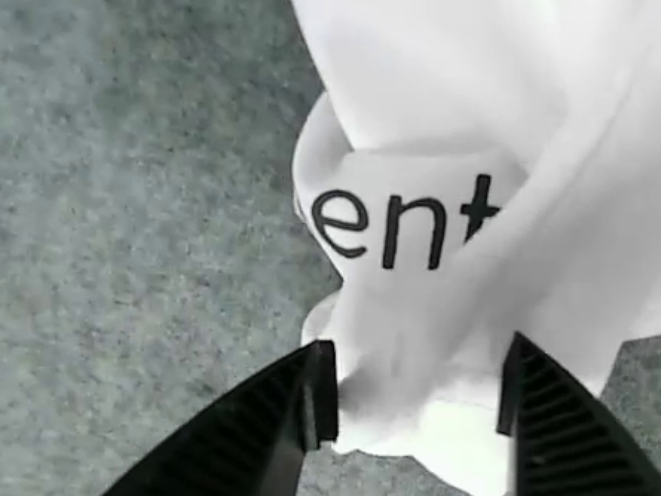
Prompt: I want to know how far the point at [654, 296] is from the camera. Answer in a sentence.
Response: The camera is separated from the point at [654, 296] by 5.4 inches.

Prompt: I want to know how far the point at [37, 412] is from the camera. Answer in a sentence.
Response: The camera is separated from the point at [37, 412] by 7.1 inches.

Prompt: I want to know how far the point at [239, 97] is from the camera. Answer in a sentence.
Response: The camera is separated from the point at [239, 97] by 5.7 inches.

Prompt: I want to know how far the point at [266, 141] is from the camera. Answer in a sentence.
Response: The camera is separated from the point at [266, 141] by 5.8 inches.

Prompt: I want to know how far the point at [205, 122] is from the camera. Answer in a sentence.
Response: The camera is separated from the point at [205, 122] by 5.8 inches.

Prompt: I want to know how far the point at [559, 461] is from the camera. Answer in a sentence.
Response: The camera is separated from the point at [559, 461] by 3.7 inches.

